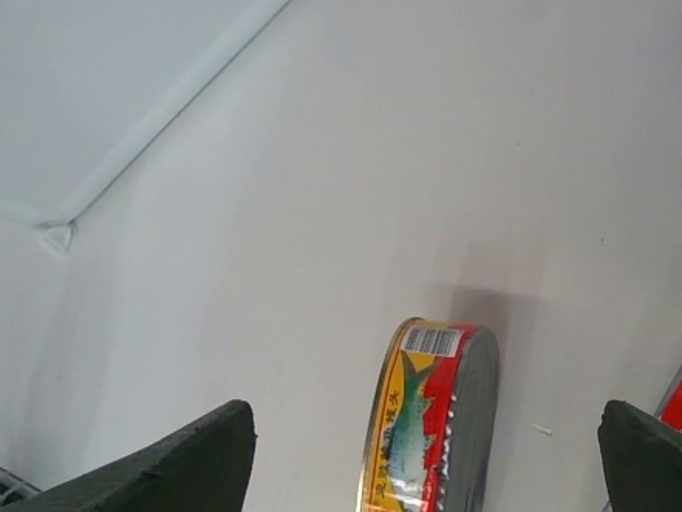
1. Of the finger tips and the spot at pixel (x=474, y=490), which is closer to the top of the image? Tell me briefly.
The finger tips are closer to the top edge than the spot at pixel (x=474, y=490).
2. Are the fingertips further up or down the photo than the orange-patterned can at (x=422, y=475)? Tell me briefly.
In the photo, the fingertips appear further up.
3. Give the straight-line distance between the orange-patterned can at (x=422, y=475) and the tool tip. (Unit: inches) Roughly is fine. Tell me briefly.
Roughly 6 inches.
